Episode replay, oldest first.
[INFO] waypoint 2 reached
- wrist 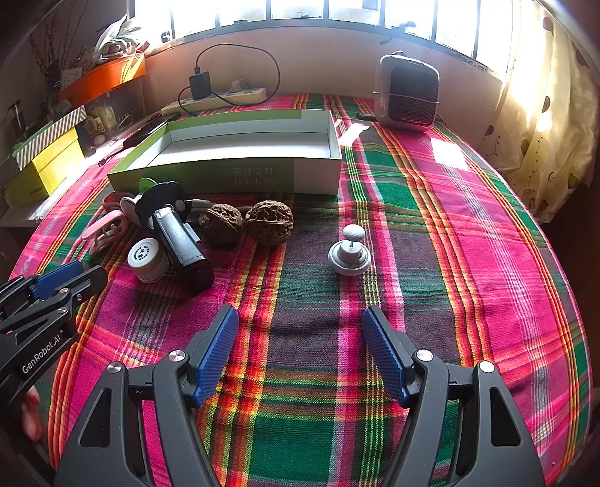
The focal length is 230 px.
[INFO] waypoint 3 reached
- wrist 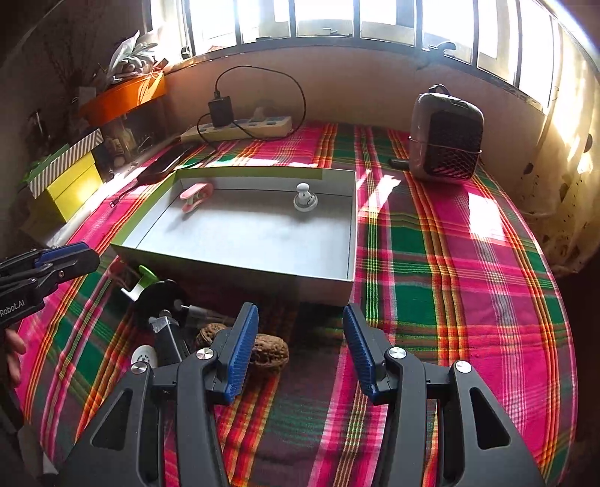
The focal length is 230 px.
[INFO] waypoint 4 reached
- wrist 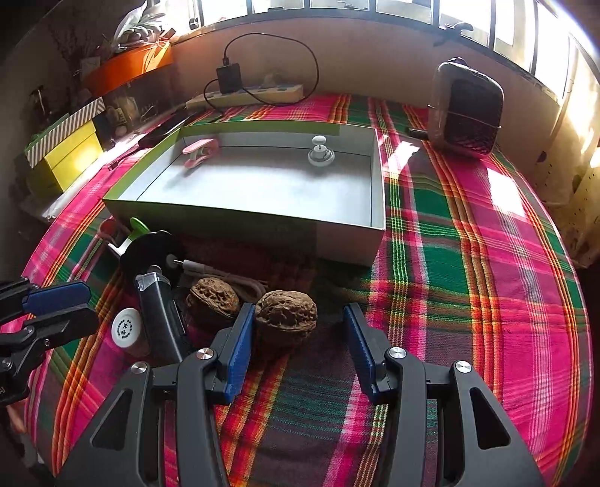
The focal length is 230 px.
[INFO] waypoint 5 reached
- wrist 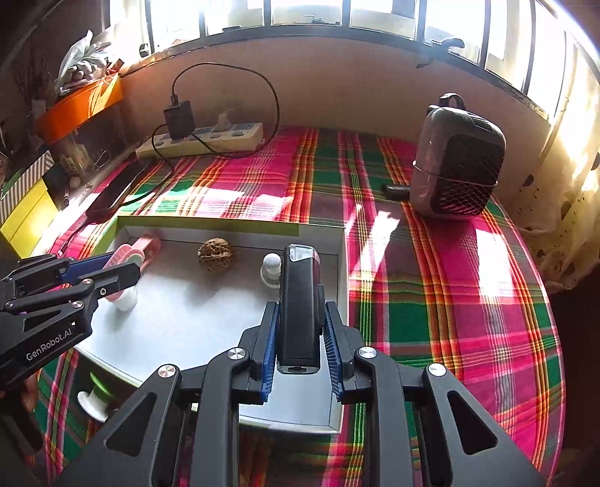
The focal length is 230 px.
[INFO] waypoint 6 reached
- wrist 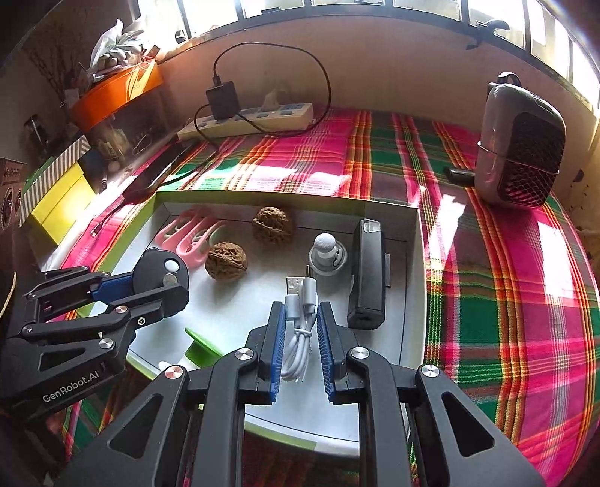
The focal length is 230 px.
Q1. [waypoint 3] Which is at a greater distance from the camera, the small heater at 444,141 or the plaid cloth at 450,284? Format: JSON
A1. {"result": "small heater"}

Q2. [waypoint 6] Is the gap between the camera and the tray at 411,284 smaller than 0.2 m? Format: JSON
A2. {"result": true}

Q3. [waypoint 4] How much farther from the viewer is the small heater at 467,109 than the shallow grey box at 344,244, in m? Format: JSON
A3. {"result_m": 0.057}

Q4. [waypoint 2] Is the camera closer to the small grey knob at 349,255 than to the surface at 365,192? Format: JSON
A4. {"result": true}

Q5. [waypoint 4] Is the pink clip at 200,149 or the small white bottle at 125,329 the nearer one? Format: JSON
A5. {"result": "small white bottle"}

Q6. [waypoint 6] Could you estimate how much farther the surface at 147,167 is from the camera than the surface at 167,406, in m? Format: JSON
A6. {"result_m": 0.263}

